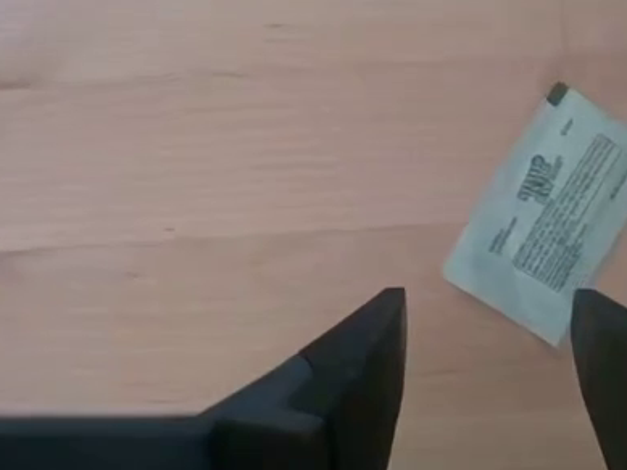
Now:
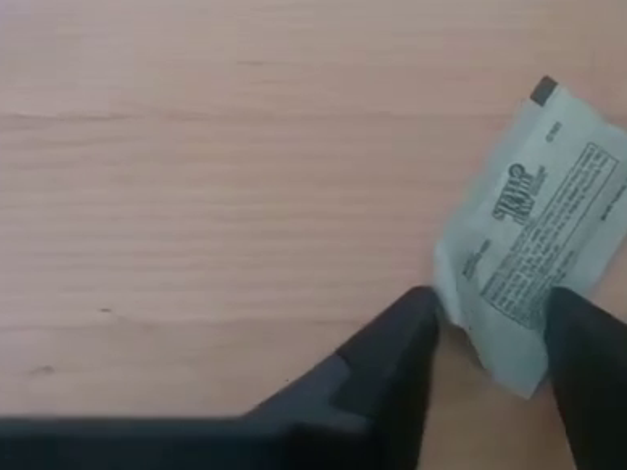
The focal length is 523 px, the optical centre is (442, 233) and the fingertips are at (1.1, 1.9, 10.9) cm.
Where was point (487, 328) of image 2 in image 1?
[514, 287]
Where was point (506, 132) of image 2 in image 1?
[527, 127]
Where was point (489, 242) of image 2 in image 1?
[516, 218]
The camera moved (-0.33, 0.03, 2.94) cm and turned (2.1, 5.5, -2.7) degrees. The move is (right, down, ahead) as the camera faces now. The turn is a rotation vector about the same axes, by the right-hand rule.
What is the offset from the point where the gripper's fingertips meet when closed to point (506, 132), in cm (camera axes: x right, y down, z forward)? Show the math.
Match in image 1: (527, 127)
Lens distortion: small
Corrected for the turn = (527, 127) rotated by (-2.1, -5.5, 2.7) degrees = (480, 151)
Parallax in x = 480 − 506 = -26 px
Pixels from centre = 480 − 442 = 38 px
Depth = (focal length × move right − pixels from centre × move ahead) / parallax = (523 × (-0.33) − 38 × 2.94) / (-26) = (-172.59 − 111.72) / (-26) = -284.31 / (-26) = 10.9 cm
Right of the camera = (x − centre x) × depth / focal length = (506 − 442) × 10.9 / 523 = 1.3 cm
Down from the camera = (y − centre y) × depth / focal length = (132 − 233) × 10.9 / 523 = -2.1 cm
Offset = (right, down, depth) − fingertips = (1.3, -2.1, 10.9) − (1.1, 1.9, 10.9) = (0.2, -4.0, 0.0) cm
Between the fingers? no
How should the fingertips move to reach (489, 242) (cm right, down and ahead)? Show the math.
Match in image 1: (516, 218)
Lens distortion: small
Corrected for the turn = (516, 218) rotated by (-2.1, -5.5, 2.7) degrees = (465, 240)
Parallax in x = 465 − 489 = -24 px
Pixels from centre = 465 − 442 = 23 px
Depth = (focal length × move right − pixels from centre × move ahead) / parallax = (523 × (-0.33) − 23 × 2.94) / (-24) = (-172.59 − 67.62) / (-24) = -240.21 / (-24) = 10.0 cm
Right of the camera = (x − centre x) × depth / focal length = (489 − 442) × 10.0 / 523 = 0.9 cm
Down from the camera = (y − centre y) × depth / focal length = (242 − 233) × 10.0 / 523 = 0.2 cm
Offset = (right, down, depth) − fingertips = (0.9, 0.2, 10.0) − (1.1, 1.9, 10.9) = (-0.2, -1.7, -0.9) cm
Between the fingers? no
